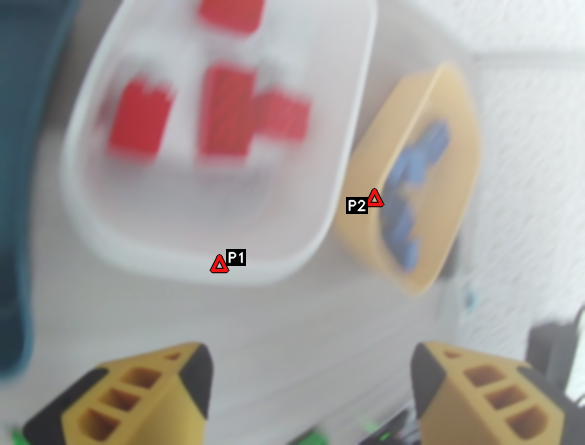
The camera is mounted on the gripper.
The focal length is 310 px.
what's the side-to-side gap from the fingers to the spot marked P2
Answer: Right by 0.053 metres.
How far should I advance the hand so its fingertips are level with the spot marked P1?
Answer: Approx. 0.068 metres.
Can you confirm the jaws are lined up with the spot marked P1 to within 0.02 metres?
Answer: No.
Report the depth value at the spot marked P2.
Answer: Approx. 0.224 metres.
